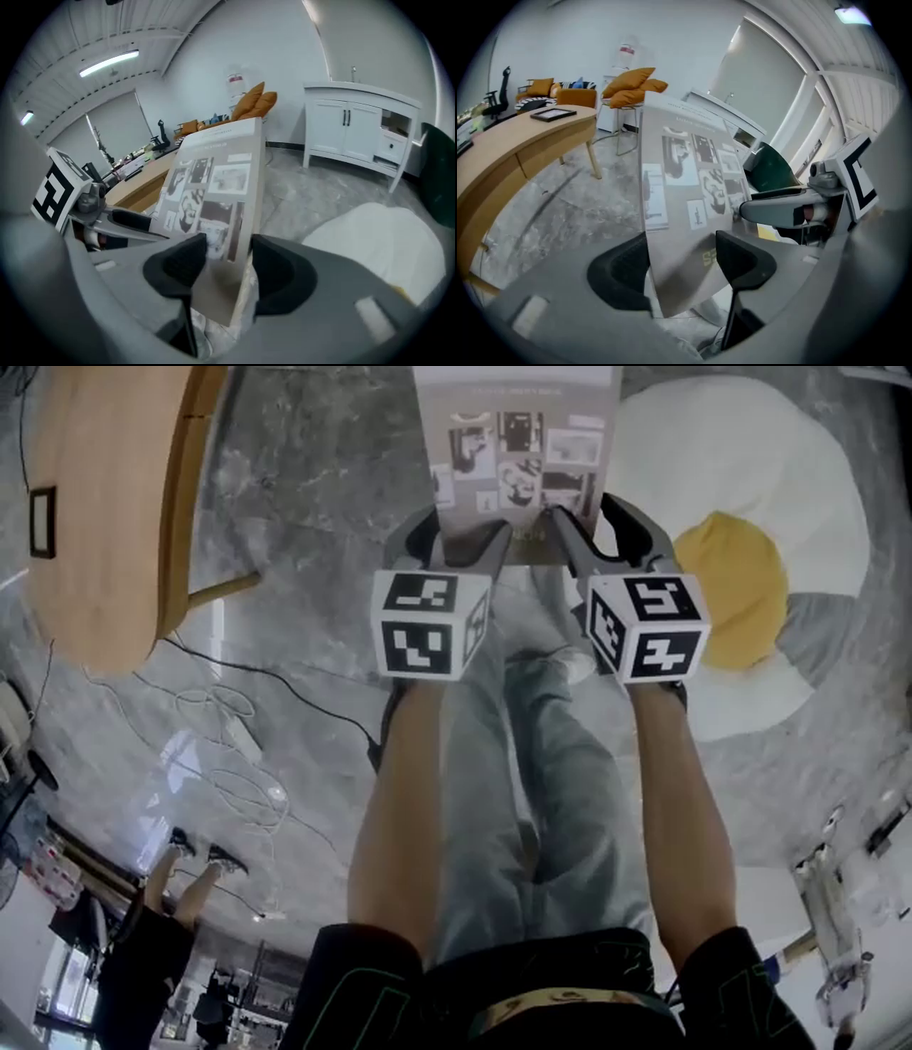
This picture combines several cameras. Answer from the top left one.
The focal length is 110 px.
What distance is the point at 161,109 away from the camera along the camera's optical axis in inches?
77.98

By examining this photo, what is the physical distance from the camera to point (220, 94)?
1.359 m

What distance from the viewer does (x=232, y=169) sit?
4.79 inches

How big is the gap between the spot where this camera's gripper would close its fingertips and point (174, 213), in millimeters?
67

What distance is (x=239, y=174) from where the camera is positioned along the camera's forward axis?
4.58 inches

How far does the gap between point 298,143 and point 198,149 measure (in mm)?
1356

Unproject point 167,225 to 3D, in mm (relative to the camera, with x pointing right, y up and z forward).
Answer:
(-78, -56, 124)

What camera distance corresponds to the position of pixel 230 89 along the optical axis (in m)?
1.245

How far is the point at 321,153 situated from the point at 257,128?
3.665 ft

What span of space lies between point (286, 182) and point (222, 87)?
1547 mm

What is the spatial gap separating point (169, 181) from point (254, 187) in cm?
12.1

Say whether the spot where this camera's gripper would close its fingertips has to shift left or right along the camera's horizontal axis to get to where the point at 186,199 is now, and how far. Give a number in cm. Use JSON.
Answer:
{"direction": "left", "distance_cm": 4.5}

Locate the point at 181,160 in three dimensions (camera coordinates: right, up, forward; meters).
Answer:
(-0.072, 0.033, 0.154)

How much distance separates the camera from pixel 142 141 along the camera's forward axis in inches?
107.65

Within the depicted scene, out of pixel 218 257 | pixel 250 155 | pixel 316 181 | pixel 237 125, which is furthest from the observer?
pixel 316 181

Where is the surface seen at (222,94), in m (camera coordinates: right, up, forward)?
(-0.083, 1.310, 1.335)

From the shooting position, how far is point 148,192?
56.6 centimetres

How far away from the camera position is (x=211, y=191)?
0.120m

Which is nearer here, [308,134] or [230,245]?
[230,245]

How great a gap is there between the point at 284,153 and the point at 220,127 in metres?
1.199

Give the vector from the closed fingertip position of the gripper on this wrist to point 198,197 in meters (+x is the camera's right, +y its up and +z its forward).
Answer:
(-0.029, 0.036, 0.016)

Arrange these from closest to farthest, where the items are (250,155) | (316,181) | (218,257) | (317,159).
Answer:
(218,257) < (250,155) < (316,181) < (317,159)

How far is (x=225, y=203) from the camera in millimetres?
111

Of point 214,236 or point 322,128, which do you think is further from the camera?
point 322,128

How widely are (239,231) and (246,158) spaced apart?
0.258 ft
